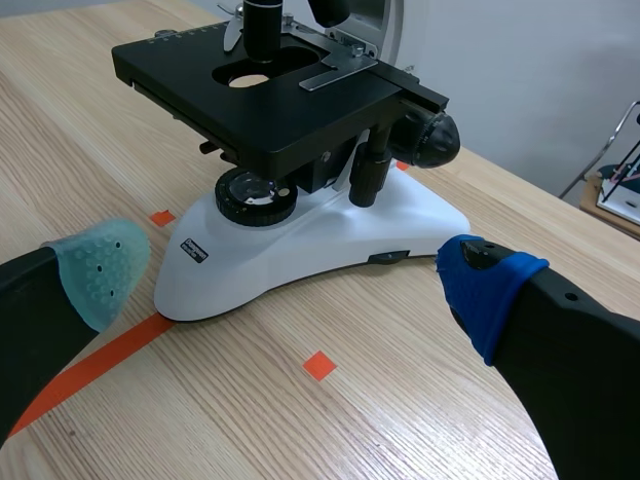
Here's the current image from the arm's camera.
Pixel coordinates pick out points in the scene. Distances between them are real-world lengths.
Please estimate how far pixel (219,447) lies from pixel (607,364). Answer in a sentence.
The vector from pixel (219,447) to pixel (607,364) has a length of 25.9 cm.

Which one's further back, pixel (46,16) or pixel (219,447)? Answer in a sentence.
Measured from the camera, the farther of pixel (46,16) and pixel (219,447) is pixel (46,16).

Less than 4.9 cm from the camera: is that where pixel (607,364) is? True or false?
False

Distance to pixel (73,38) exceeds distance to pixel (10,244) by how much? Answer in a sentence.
Taking pixel (10,244) as the reference, pixel (73,38) is farther away by 28.9 cm.

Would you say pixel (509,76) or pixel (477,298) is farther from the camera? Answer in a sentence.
Comparing pixel (509,76) with pixel (477,298), the object at greater depth is pixel (509,76).

